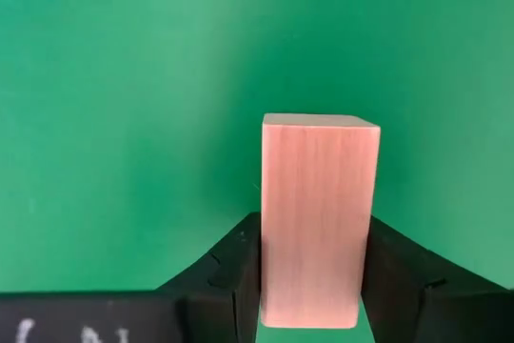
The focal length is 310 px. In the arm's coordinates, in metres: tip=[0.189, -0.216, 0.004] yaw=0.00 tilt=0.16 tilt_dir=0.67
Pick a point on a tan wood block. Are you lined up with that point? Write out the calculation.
Tan wood block: pixel (317, 218)
Where the gripper would land: (305, 228)
Gap right in the image ≈ -0.003 m
Gap up in the image ≈ 0.015 m
Image right, in the arm's axes = (cos(yaw), sin(yaw)) = (cos(0.00), sin(0.00)) = (1.000, 0.000)
Image up, in the arm's axes = (-sin(yaw), cos(yaw)) = (0.000, 1.000)
Move = gap right × image right + gap up × image up = -0.003 × (1.000, 0.000) + 0.015 × (0.000, 1.000) = (-0.003, 0.015) m
Target = tip + move = (0.189, -0.216) + (-0.003, 0.015) = (0.186, -0.201) m
Distance to move = √((-0.003)² + 0.015²) = 0.015 m
Lined up (within 0.02 m)? 0.015 < 0.02, so yes
